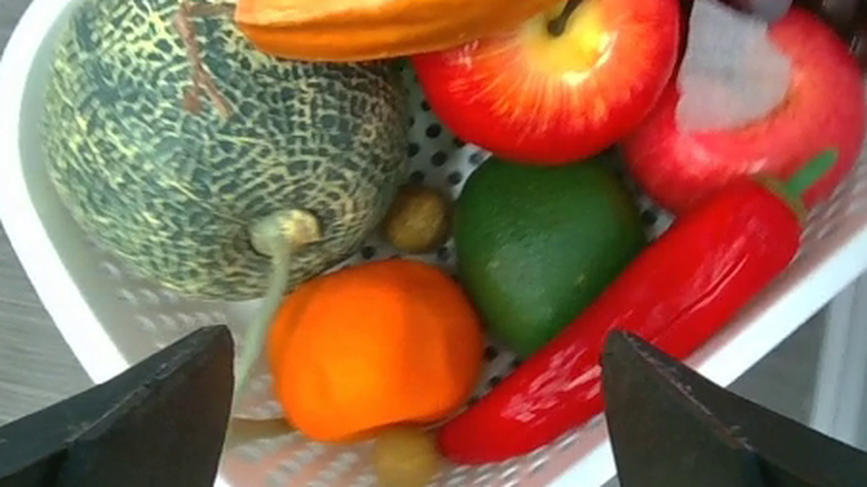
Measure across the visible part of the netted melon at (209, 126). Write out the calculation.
True size ≈ 11.2 cm
Edges: (77, 10), (351, 251)
Apparent size = √((351 − 77)² + (251 − 10)²) = 365 px
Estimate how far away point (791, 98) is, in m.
0.226
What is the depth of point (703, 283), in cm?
21.4
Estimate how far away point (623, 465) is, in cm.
13.6
